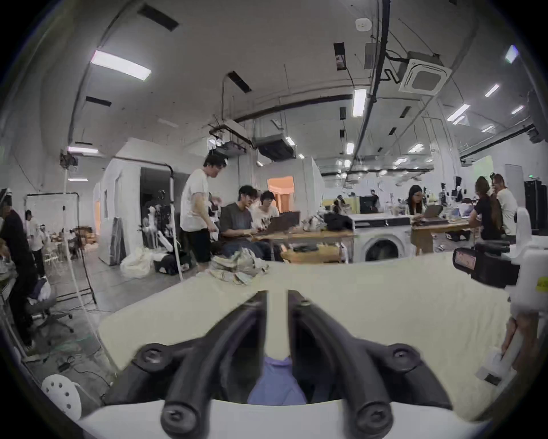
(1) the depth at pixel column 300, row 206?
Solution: 6.38 m
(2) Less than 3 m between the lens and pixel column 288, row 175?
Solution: no
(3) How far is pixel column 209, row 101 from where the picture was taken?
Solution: 4.54 m
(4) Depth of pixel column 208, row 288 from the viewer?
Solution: 0.76 m
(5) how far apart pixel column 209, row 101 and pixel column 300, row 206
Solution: 5.34 m
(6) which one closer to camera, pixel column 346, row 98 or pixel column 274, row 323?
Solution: pixel column 274, row 323
